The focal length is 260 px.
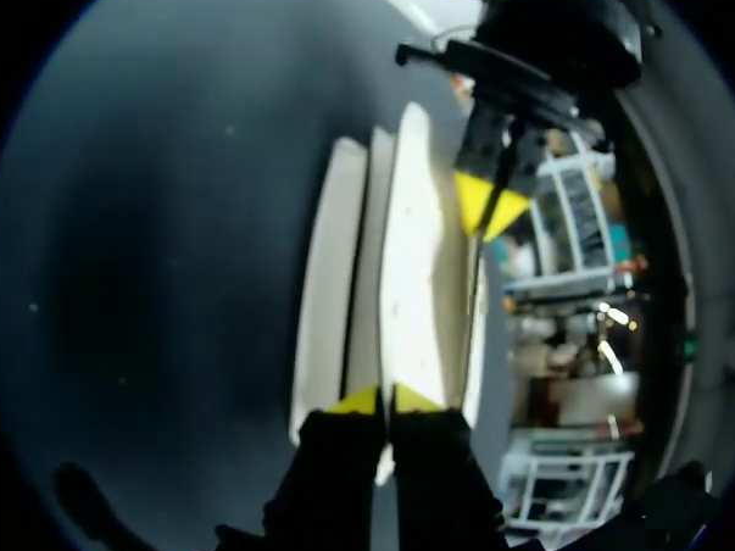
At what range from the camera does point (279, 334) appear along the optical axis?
0.401 feet

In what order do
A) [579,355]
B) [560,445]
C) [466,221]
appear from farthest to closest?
[579,355]
[560,445]
[466,221]

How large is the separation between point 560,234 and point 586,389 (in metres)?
2.461

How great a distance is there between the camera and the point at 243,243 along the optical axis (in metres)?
0.116

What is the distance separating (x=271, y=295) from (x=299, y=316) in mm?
19

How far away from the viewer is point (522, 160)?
12.1cm

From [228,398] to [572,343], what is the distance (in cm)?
422.4

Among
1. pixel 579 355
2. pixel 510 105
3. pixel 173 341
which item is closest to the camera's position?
pixel 173 341

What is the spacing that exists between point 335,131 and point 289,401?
0.185 m

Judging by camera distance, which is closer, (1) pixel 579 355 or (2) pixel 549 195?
(2) pixel 549 195

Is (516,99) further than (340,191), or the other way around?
(340,191)

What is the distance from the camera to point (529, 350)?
326.7 centimetres

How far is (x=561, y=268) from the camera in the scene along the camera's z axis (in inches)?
89.45

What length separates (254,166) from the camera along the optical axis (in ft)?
0.407

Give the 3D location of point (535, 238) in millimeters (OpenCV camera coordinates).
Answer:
(1811, -424, 2370)

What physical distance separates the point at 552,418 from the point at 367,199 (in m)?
4.522

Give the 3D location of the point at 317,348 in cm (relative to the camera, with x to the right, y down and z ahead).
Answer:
(-2.7, 3.8, 13.3)

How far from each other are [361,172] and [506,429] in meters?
0.512

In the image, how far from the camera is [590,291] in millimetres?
2171

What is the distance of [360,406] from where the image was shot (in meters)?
0.084

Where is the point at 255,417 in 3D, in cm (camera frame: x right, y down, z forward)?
(-5.5, 6.7, 10.2)

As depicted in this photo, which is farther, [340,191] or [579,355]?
[579,355]

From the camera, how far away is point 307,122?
0.157 meters
